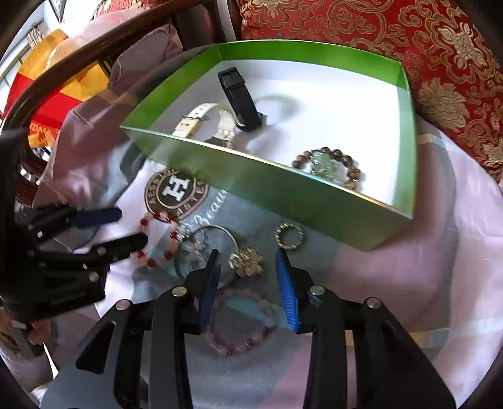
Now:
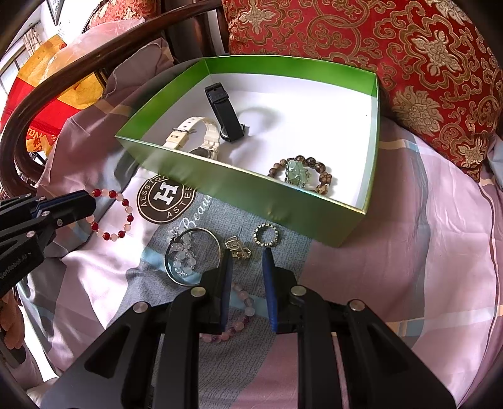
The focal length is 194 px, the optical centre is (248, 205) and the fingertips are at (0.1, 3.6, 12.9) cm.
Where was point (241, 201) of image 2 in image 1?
[261, 198]
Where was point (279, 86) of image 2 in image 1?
[299, 74]
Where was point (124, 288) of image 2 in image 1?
[130, 291]
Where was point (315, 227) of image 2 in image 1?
[344, 228]
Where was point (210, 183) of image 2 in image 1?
[226, 176]
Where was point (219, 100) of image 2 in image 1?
[234, 85]
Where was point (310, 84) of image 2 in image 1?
[332, 71]
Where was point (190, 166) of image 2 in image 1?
[204, 157]
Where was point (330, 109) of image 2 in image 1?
[353, 99]
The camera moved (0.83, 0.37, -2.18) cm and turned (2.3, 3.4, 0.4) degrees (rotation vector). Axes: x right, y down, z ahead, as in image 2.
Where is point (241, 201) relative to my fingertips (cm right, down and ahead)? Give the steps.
Match in image 1: (261, 198)
Lens distortion: small
Without the rotation = (261, 198) rotated by (-2.3, -3.4, -0.4) degrees = (249, 206)
Parallax in x = 249 - 241 = 8 px, too small to triangulate
Depth by eye ~ 17.6 cm
Right of the camera = (x - centre x) * depth / focal length = (241 - 248) * 17.6 / 194 = -0.6 cm
Down from the camera = (y - centre y) * depth / focal length = (201 - 205) * 17.6 / 194 = -0.4 cm
Offset = (right, down, depth) - fingertips = (-0.6, -0.4, 17.6) - (0.1, 3.6, 12.9) = (-0.7, -4.0, 4.7) cm
Would the fingertips close on that exact spot? no
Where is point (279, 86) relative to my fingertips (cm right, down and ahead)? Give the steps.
Match in image 1: (299, 74)
Lens distortion: too large to triangulate
Depth by eye ~ 25.7 cm
Right of the camera ~ 4.8 cm
Down from the camera ~ -18.4 cm
Offset = (right, down, depth) - fingertips = (4.8, -18.4, 25.7) - (0.1, 3.6, 12.9) = (4.7, -22.0, 12.8) cm
Would the fingertips close on that exact spot? no
